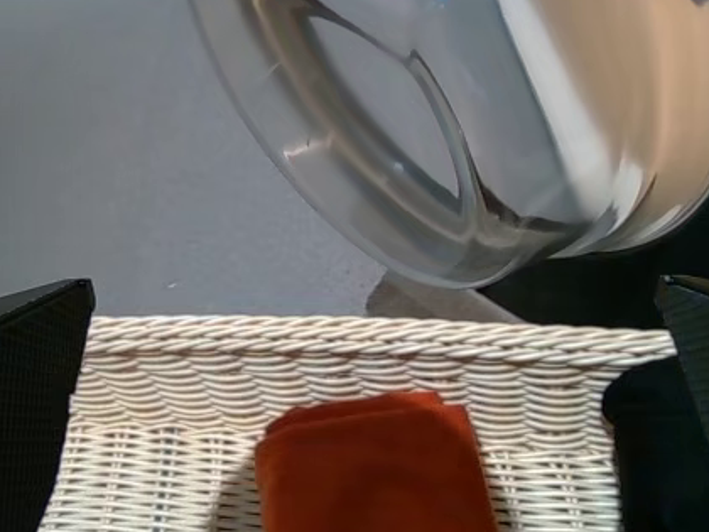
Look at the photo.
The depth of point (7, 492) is 8 centimetres.
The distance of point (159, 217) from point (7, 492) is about 88 centimetres.
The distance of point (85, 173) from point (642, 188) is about 95 centimetres.
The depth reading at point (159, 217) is 92 centimetres.
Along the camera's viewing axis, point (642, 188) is 26 centimetres out.
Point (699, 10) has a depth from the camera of 20 centimetres.
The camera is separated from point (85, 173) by 103 centimetres.
